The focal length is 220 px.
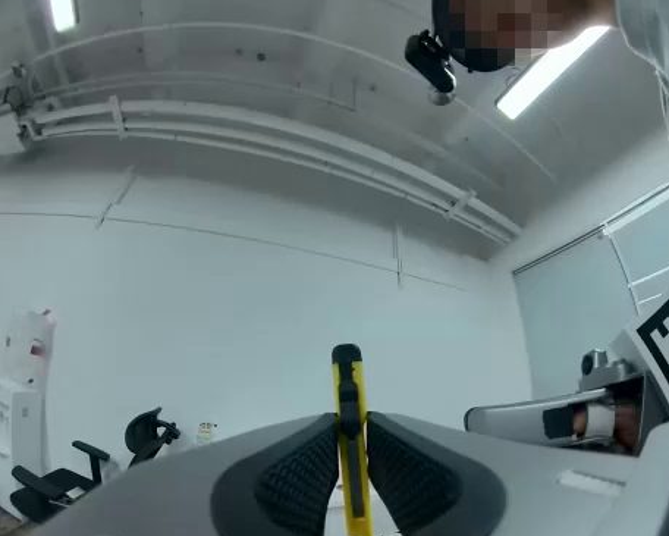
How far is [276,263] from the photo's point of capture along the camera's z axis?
1.62 m

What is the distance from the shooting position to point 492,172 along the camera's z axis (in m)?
2.49

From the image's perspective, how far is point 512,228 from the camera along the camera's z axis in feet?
6.68

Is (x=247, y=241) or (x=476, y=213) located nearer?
(x=247, y=241)

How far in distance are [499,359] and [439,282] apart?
1.09 metres

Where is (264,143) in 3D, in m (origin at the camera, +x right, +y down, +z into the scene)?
(-0.525, -0.945, 1.570)

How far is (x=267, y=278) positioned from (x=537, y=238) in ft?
8.87

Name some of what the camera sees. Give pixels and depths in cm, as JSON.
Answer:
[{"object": "yellow cutter", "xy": [348, 444], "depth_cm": 9.0}]

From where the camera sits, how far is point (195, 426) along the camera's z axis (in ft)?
3.15

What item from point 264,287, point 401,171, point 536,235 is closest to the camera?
point 264,287

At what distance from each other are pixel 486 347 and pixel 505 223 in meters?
1.34

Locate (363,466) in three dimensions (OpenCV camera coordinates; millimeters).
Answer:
(13, 98, 83)

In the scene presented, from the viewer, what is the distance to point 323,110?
83.01 inches

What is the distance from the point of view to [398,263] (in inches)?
77.92

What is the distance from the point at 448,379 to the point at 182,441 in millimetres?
1969

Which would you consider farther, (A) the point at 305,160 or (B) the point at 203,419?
(A) the point at 305,160

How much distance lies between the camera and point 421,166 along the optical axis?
2507mm

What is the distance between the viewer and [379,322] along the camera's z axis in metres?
1.64
